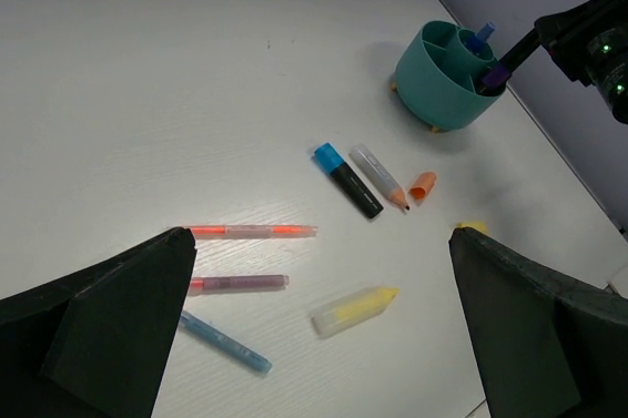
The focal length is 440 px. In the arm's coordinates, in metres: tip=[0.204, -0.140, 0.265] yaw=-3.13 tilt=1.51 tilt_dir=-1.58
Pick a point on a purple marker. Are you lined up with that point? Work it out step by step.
Purple marker: at (218, 284)
Going straight down, the gripper lands at: (198, 380)
Gap right in the picture ~ 0.003 m
Gap up in the picture ~ 0.080 m
Picture right, in the arm's axes = (cos(yaw), sin(yaw)) = (cos(-3.13), sin(-3.13)) = (-1.000, -0.012)
Picture up, in the arm's axes = (-sin(yaw), cos(yaw)) = (0.012, -1.000)
Move = gap right * picture right + gap up * picture up = 0.003 * (-1.000, -0.012) + 0.080 * (0.012, -1.000) = (-0.002, -0.080) m
Target = tip + move = (0.204, -0.140) + (-0.002, -0.080) = (0.202, -0.220) m
Length of the move = sqrt((-0.002)**2 + (-0.080)**2) = 0.080 m
Lined up (within 0.02 m)? 0.080 >= 0.02, so no
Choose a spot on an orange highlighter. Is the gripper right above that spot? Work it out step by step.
Orange highlighter: at (361, 154)
Going straight down, the gripper lands at: (198, 380)
Gap right in the picture ~ 0.151 m
Gap up in the picture ~ 0.278 m
Picture right, in the arm's axes = (cos(yaw), sin(yaw)) = (cos(-3.13), sin(-3.13)) = (-1.000, -0.012)
Picture up, in the arm's axes = (-sin(yaw), cos(yaw)) = (0.012, -1.000)
Move = gap right * picture right + gap up * picture up = 0.151 * (-1.000, -0.012) + 0.278 * (0.012, -1.000) = (-0.148, -0.280) m
Target = tip + move = (0.204, -0.140) + (-0.148, -0.280) = (0.056, -0.420) m
Length of the move = sqrt((-0.148)**2 + (-0.280)**2) = 0.317 m
Lined up (within 0.02 m)? 0.317 >= 0.02, so no
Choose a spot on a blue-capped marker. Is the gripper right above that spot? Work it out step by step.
Blue-capped marker: at (328, 159)
Going straight down, the gripper lands at: (198, 380)
Gap right in the picture ~ 0.104 m
Gap up in the picture ~ 0.249 m
Picture right, in the arm's axes = (cos(yaw), sin(yaw)) = (cos(-3.13), sin(-3.13)) = (-1.000, -0.012)
Picture up, in the arm's axes = (-sin(yaw), cos(yaw)) = (0.012, -1.000)
Move = gap right * picture right + gap up * picture up = 0.104 * (-1.000, -0.012) + 0.249 * (0.012, -1.000) = (-0.101, -0.250) m
Target = tip + move = (0.204, -0.140) + (-0.101, -0.250) = (0.103, -0.390) m
Length of the move = sqrt((-0.101)**2 + (-0.250)**2) = 0.270 m
Lined up (within 0.02 m)? 0.270 >= 0.02, so no
